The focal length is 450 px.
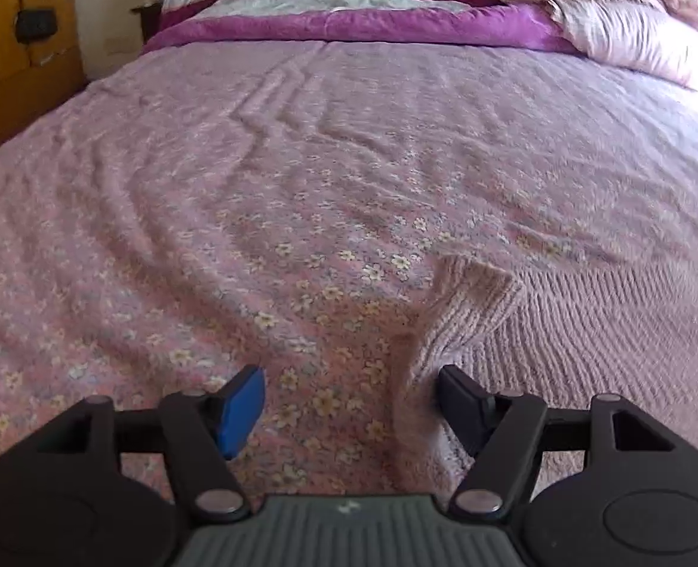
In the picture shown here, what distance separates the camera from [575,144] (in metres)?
0.409

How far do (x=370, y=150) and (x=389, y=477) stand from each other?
30.4cm

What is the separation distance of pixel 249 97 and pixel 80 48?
81.58 inches

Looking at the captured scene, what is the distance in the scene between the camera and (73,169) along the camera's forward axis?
1.222 ft

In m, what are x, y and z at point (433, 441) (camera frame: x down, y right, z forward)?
(0.054, 0.028, 0.142)

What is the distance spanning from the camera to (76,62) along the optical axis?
1790 mm

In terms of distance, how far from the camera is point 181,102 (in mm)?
529

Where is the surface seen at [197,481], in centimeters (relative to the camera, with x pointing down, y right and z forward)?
(3.3, -2.5, 6.5)

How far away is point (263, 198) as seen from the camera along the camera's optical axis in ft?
1.042

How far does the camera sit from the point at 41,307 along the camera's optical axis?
0.216m

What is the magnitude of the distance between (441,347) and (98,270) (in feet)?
0.679

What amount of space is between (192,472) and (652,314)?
0.237 m

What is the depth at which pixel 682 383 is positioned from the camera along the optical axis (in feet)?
0.546

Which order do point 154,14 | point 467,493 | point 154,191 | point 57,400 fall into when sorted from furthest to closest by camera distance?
point 154,14
point 154,191
point 57,400
point 467,493

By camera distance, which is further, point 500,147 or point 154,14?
point 154,14

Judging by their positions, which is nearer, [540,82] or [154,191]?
[154,191]

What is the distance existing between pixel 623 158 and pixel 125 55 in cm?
227.3

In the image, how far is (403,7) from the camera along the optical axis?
1009 mm

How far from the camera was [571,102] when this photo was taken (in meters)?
0.552

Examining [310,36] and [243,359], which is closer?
[243,359]

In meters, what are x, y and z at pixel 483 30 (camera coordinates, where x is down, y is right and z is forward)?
(-0.541, 0.290, 0.812)

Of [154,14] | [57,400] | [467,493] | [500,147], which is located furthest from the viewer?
[154,14]

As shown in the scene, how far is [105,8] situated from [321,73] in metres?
1.877
